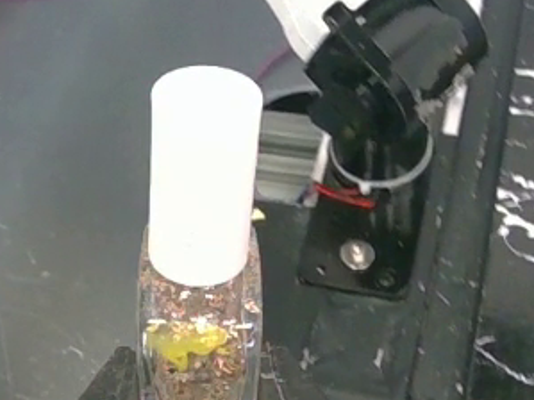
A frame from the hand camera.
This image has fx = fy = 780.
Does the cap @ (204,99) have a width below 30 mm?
yes
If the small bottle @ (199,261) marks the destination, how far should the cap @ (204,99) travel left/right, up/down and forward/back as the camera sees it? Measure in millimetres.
left 1 mm, down 22 mm and forward 14 mm
